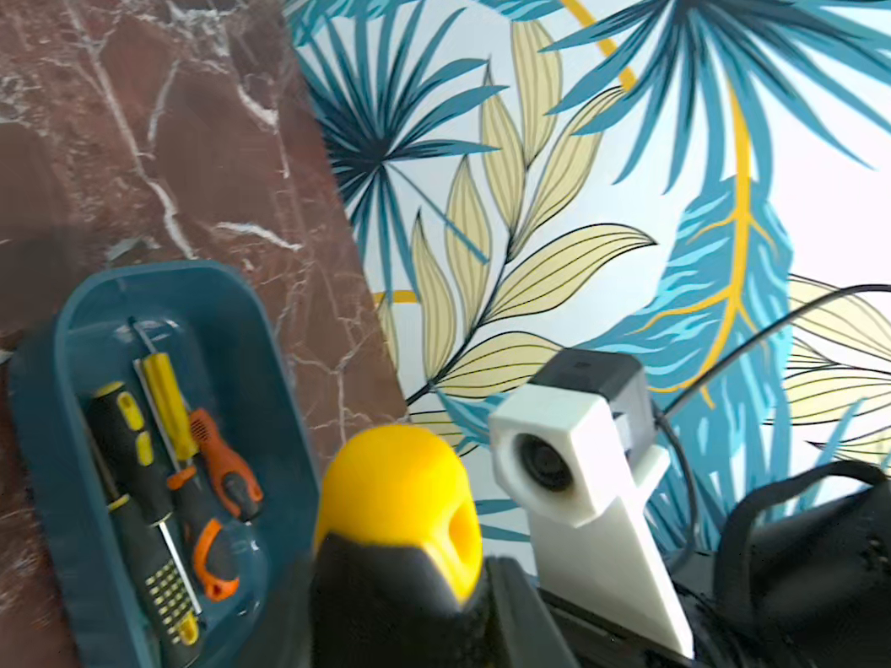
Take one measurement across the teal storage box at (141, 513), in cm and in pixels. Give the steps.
Physical size: about 16.8 cm
Edge pixels: (46, 541), (312, 465)
Size in the image = sqrt((312 - 46)^2 + (541 - 465)^2) = 277 px
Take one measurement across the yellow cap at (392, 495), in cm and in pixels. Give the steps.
Physical size: about 2.1 cm
Edge pixels: (328, 469), (479, 531)
Size in the image = sqrt((479 - 328)^2 + (531 - 469)^2) = 163 px
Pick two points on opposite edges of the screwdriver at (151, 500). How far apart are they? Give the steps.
Physical size: about 13.8 cm
Edge pixels: (102, 387), (198, 609)
Size in the image = sqrt((198 - 102)^2 + (609 - 387)^2) = 242 px
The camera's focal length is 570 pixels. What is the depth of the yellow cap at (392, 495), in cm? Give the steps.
Depth = focal length * physical size / size in the image = 570 * 2.1 / 163 = 7.3 cm
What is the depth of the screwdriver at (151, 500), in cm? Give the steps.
Depth = focal length * physical size / size in the image = 570 * 13.8 / 242 = 32.5 cm
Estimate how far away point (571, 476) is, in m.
0.160
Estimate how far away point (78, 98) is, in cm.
41.4
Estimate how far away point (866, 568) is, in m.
0.183
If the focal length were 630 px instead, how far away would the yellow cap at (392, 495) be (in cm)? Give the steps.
Depth = focal length * physical size / size in the image = 630 * 2.1 / 163 = 8.1 cm
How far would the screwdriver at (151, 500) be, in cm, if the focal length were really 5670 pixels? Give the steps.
Depth = focal length * physical size / size in the image = 5670 * 13.8 / 242 = 323.3 cm
